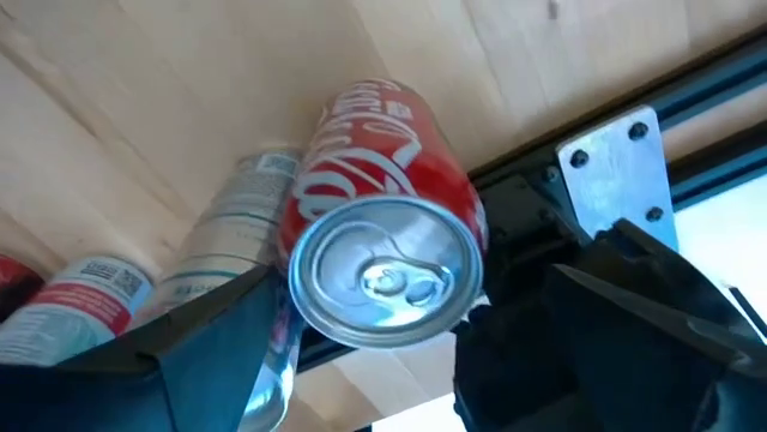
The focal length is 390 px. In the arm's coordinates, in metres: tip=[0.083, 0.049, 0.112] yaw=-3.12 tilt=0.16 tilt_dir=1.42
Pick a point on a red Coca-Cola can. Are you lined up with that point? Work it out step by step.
Red Coca-Cola can: pixel (382, 245)
Where the gripper would land: (419, 281)
Error right in the image ~ -0.011 m
Error up in the image ~ 0.011 m
Image right, in the arm's axes = (cos(yaw), sin(yaw)) = (cos(-3.12), sin(-3.12)) = (-1.000, -0.022)
Image up, in the arm's axes = (-sin(yaw), cos(yaw)) = (0.022, -1.000)
Move = error right * image right + error up * image up = -0.011 * (-1.000, -0.022) + 0.011 * (0.022, -1.000) = (0.011, -0.011) m
Goal = tip + move = (0.083, 0.049) + (0.011, -0.011) = (0.094, 0.038) m
Length of the move = sqrt(0.011**2 + (-0.011)**2) = 0.016 m
Lined up (within 0.02 m)? 0.016 < 0.02, so yes
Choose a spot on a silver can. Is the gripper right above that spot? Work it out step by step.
Silver can: pixel (234, 228)
Where the gripper would land: (419, 281)
Error right in the image ~ -0.067 m
Error up in the image ~ -0.007 m, after correcting for the viewing angle (in raw pixels, the point is above the landing spot)
Image right, in the arm's axes = (cos(yaw), sin(yaw)) = (cos(-3.12), sin(-3.12)) = (-1.000, -0.022)
Image up, in the arm's axes = (-sin(yaw), cos(yaw)) = (0.022, -1.000)
Move = error right * image right + error up * image up = -0.067 * (-1.000, -0.022) + (-0.007) * (0.022, -1.000) = (0.067, 0.008) m
Goal = tip + move = (0.083, 0.049) + (0.067, 0.008) = (0.150, 0.057) m
Length of the move = sqrt(0.067**2 + 0.008**2) = 0.067 m
Lined up (within 0.02 m)? 0.067 >= 0.02, so no
